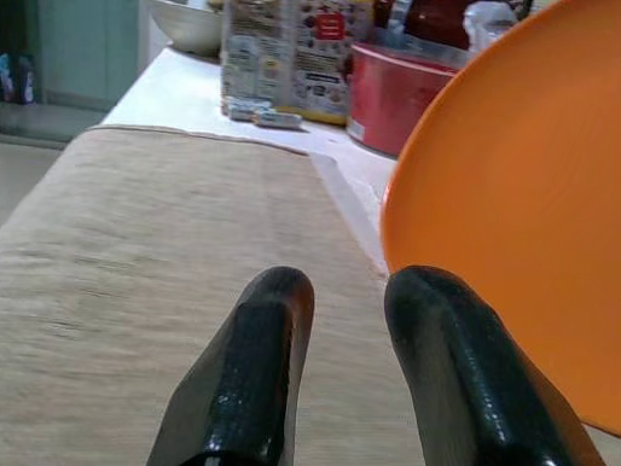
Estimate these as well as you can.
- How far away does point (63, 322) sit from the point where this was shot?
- 183 millimetres
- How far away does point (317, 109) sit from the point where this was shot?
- 512 millimetres
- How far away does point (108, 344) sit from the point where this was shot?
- 177 millimetres
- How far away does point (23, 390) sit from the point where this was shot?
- 153 millimetres
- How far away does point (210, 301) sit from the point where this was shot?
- 212 millimetres
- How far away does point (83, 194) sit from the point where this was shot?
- 274 millimetres
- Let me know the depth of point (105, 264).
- 220 millimetres
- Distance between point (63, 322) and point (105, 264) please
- 42 millimetres
